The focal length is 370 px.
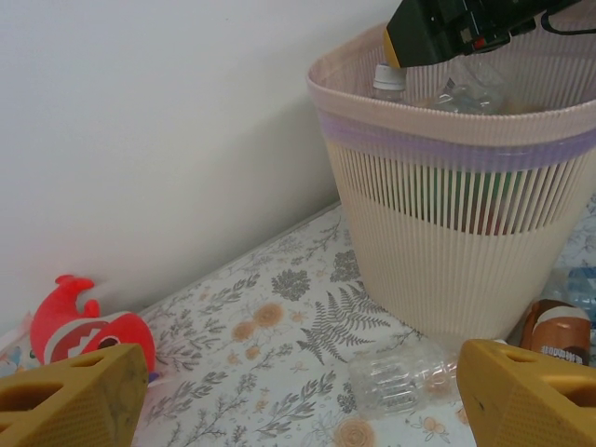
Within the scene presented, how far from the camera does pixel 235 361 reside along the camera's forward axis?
1.543ft

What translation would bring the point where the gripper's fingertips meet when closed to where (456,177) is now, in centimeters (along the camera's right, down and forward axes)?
(11.3, -6.8, 16.4)

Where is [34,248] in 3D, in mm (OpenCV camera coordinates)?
(-353, 33, 495)

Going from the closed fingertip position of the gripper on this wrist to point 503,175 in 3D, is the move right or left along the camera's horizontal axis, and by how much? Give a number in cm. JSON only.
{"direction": "right", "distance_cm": 13.6}

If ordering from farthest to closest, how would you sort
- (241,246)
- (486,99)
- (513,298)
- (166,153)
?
(241,246), (166,153), (486,99), (513,298)

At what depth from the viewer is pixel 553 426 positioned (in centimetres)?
6.0

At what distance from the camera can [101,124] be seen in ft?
1.498

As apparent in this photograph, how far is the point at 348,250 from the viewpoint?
57.4 cm

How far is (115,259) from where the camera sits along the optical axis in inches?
22.04

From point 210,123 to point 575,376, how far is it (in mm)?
516

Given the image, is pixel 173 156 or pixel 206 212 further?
pixel 206 212

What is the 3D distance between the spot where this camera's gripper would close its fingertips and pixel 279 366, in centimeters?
38.6

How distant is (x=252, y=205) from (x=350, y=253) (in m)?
0.188

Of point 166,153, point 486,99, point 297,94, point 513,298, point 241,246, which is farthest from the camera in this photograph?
point 241,246

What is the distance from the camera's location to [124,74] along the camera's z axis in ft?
1.447

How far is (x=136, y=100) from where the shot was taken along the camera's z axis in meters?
0.461

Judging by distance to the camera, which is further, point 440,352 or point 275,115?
point 275,115

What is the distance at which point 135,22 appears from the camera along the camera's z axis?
419 millimetres

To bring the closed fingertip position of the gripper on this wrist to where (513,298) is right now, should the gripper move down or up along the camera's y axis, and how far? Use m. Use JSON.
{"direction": "down", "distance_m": 0.038}

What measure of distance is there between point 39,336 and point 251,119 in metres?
0.403

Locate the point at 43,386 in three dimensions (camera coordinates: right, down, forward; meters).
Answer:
(-0.049, 0.032, 0.071)

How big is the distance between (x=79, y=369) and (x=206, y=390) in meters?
0.416

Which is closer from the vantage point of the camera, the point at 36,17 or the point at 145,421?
the point at 36,17

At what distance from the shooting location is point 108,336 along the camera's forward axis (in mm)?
427

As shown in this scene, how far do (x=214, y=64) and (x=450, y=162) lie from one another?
0.360 meters

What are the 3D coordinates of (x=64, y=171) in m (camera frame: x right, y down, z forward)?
(-0.292, -0.066, 0.463)

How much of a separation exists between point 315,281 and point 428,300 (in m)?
0.192
